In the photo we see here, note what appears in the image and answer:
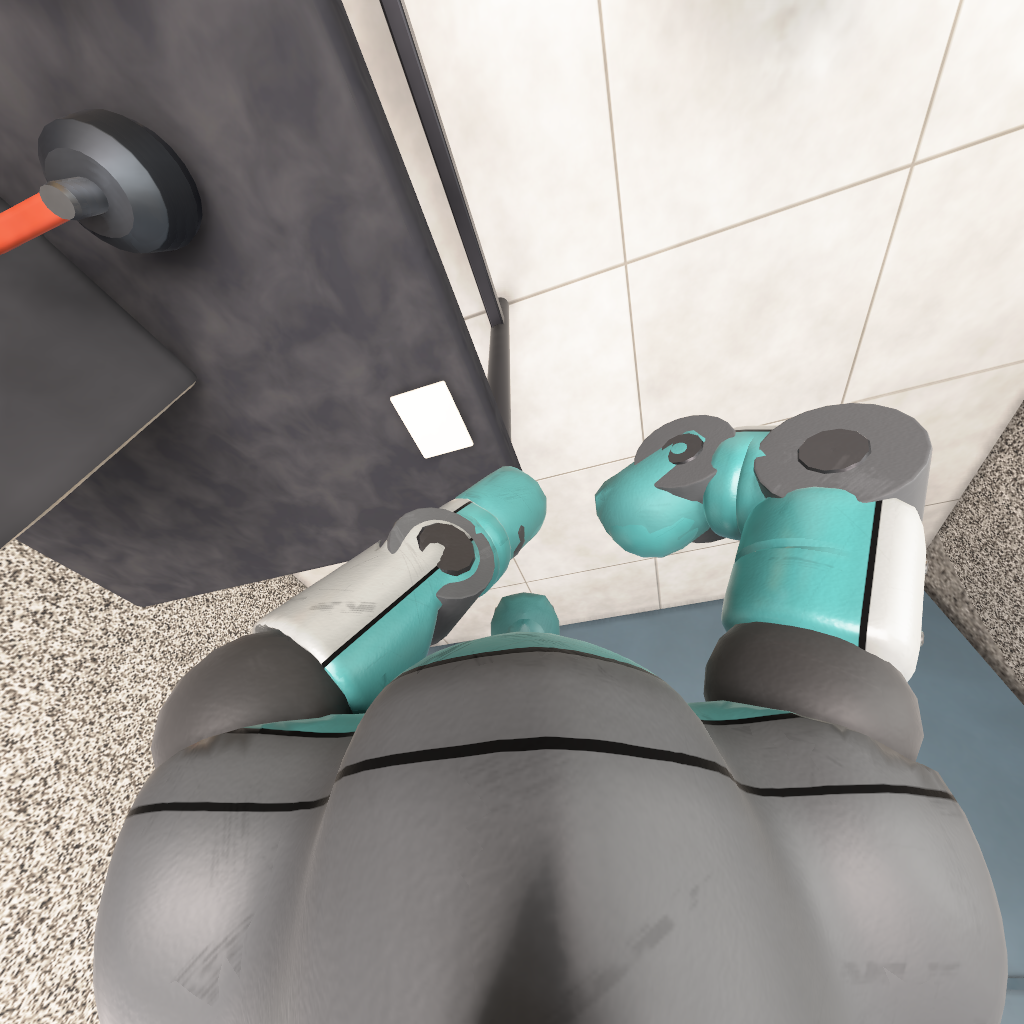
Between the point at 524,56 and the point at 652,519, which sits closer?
the point at 652,519

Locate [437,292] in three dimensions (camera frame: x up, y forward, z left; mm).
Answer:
(187, 343, 64)

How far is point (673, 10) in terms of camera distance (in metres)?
0.70

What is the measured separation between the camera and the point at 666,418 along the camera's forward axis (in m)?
1.28

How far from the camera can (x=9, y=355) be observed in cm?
27.2

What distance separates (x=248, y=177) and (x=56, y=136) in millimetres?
95

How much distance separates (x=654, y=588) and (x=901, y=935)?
2061 millimetres

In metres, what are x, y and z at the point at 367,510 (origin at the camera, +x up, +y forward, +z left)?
(0.002, 0.521, 0.187)

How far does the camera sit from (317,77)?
0.25 m

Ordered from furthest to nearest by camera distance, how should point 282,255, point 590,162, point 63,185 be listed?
point 590,162 > point 282,255 > point 63,185

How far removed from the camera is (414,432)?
1.408 ft

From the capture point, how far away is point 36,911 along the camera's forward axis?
2.969ft

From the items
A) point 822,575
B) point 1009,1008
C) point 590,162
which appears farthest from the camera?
point 1009,1008

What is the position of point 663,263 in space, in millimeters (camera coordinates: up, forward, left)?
(603, 975, -367)

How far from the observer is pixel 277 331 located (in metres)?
0.36

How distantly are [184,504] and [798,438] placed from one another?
2.100 feet

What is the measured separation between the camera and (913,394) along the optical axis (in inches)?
48.49

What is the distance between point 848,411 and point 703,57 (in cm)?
110.0

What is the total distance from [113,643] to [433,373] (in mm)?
1401

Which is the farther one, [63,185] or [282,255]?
[282,255]

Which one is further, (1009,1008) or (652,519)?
(1009,1008)

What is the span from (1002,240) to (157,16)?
5.183 ft

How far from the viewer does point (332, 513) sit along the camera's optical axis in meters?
0.52
